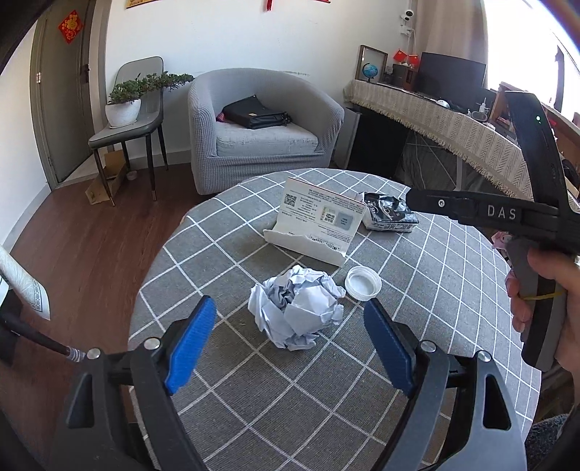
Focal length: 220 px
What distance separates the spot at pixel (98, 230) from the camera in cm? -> 86.1 cm
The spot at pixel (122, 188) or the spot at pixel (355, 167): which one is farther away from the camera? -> the spot at pixel (355, 167)
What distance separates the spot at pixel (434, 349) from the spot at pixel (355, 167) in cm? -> 161.7 cm
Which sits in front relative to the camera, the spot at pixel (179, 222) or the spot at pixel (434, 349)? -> the spot at pixel (434, 349)
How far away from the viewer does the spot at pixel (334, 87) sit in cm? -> 130.6 cm
